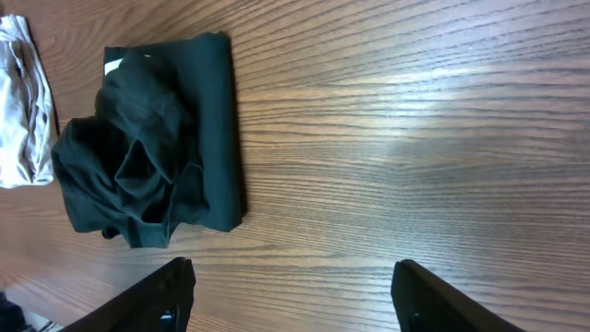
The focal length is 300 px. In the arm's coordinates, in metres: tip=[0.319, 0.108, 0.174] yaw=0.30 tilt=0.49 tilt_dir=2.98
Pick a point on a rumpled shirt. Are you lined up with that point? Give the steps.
Rumpled shirt: at (158, 166)
Going straight down, the gripper lands at: (386, 164)
Gap right in the picture ≈ -0.202 m
Gap up in the picture ≈ -0.009 m
Picture right, in the arm's axes = (cos(yaw), sin(yaw)) = (cos(0.30), sin(0.30)) = (0.955, 0.296)
Picture up, in the arm's axes = (-sin(yaw), cos(yaw)) = (-0.296, 0.955)
Move = gap right × picture right + gap up × picture up = -0.202 × (0.955, 0.296) + (-0.009) × (-0.296, 0.955) = (-0.190, -0.068) m
New position = tip + move = (0.319, 0.108) + (-0.190, -0.068) = (0.129, 0.040) m
Distance to move = √((-0.190)² + (-0.068)²) = 0.202 m
Lined up (within 0.02 m)? 0.202 ≥ 0.02, so no
